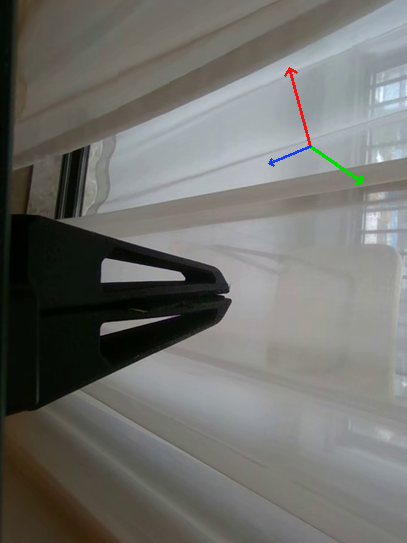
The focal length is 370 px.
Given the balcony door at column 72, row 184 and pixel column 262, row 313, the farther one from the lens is the balcony door at column 72, row 184.
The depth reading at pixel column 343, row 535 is 0.438 metres.
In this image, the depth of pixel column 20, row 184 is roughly 1.072 metres.
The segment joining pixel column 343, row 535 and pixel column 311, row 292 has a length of 0.296 metres.
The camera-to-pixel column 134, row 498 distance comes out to 0.587 metres.
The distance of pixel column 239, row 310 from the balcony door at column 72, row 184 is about 0.800 metres.
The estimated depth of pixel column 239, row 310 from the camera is 0.601 metres.
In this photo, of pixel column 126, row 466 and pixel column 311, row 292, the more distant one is pixel column 126, row 466.
